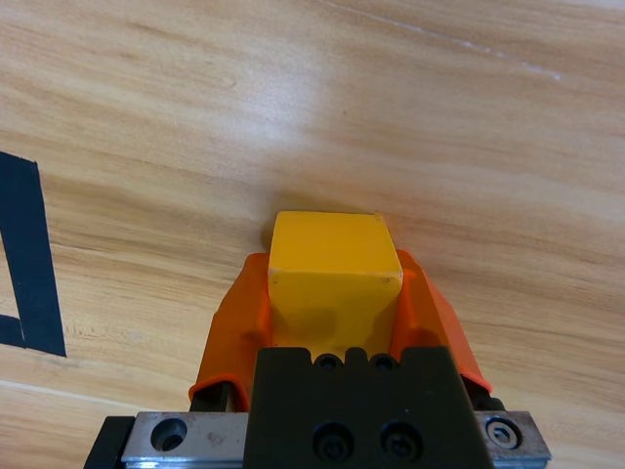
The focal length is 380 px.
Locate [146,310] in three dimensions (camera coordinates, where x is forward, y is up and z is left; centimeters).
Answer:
(17.1, -3.0, 7.4)

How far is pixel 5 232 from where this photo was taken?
15.4 cm

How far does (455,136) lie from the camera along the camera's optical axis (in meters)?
0.125

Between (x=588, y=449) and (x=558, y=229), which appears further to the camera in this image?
(x=588, y=449)

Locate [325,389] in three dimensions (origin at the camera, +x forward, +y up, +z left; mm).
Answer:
(73, -28, -3)

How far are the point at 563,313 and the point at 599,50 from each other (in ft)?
0.328

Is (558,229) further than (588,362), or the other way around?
(588,362)

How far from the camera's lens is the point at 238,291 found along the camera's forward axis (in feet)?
0.380

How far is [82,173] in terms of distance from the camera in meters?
0.140

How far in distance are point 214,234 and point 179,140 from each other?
0.038 meters

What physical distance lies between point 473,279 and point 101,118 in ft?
0.490

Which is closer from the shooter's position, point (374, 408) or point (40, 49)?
point (374, 408)

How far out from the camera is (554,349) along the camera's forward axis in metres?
0.168

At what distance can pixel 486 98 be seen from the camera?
119 millimetres

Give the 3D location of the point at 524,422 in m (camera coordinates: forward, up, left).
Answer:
(0.079, -0.038, -0.045)

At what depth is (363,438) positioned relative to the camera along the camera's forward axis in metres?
0.065

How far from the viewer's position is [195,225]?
0.484 feet

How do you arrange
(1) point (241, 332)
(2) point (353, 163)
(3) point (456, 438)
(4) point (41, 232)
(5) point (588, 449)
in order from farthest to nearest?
(5) point (588, 449) → (4) point (41, 232) → (2) point (353, 163) → (1) point (241, 332) → (3) point (456, 438)

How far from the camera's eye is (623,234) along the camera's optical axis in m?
0.139

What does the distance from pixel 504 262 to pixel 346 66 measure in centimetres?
9.4

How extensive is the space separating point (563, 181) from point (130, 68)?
0.149 meters

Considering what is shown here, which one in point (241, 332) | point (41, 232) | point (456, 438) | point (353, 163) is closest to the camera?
point (456, 438)

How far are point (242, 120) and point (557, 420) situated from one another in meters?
0.206
